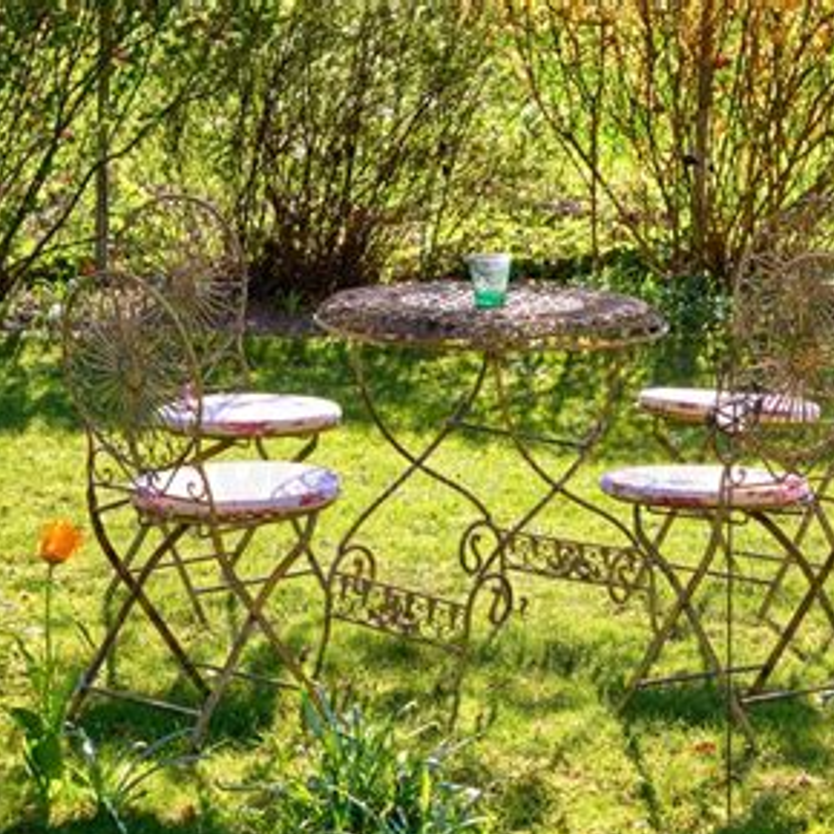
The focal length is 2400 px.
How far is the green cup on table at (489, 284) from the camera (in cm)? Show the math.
Endpoints: (489, 253), (489, 309)
True size ≈ 13.2 cm
Size in the image = 309 - 253 = 56 px
Distance from the camera = focal length × true size / size in the image = 2400 × 13.2 / 56 = 565.7 cm
